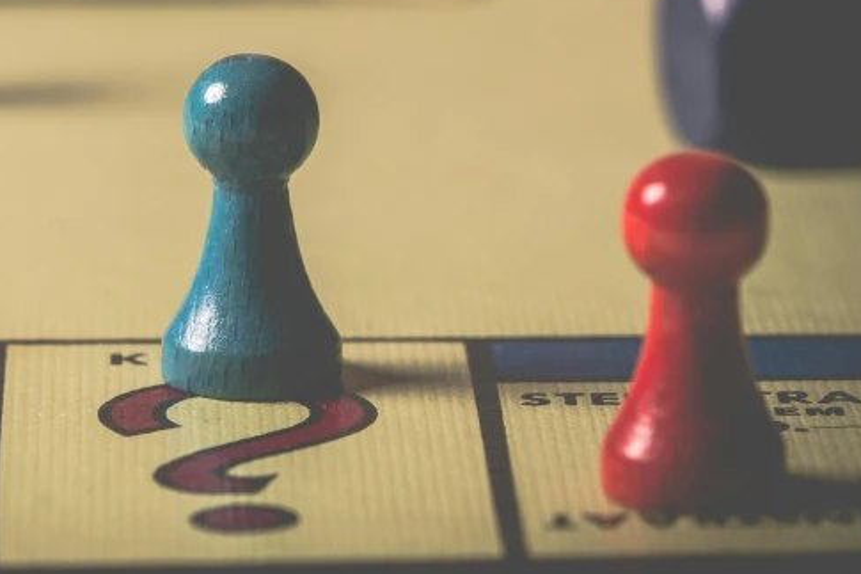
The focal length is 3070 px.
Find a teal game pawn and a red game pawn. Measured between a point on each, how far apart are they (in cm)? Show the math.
Teal game pawn: pixel (251, 244), depth: about 21.2 cm
Red game pawn: pixel (691, 345), depth: about 19.8 cm
Gap across the image: about 2.9 cm
Depth gap = 21.2 - 19.8 = 1.4 cm
Total distance = sqrt(gap across the image^2 + depth gap^2) = sqrt(2.9^2 + 1.4^2) = 3.2 cm
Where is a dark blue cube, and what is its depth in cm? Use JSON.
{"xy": [776, 52], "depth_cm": 25.7}
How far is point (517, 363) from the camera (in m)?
0.22
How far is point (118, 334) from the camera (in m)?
0.22
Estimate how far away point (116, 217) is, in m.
0.25
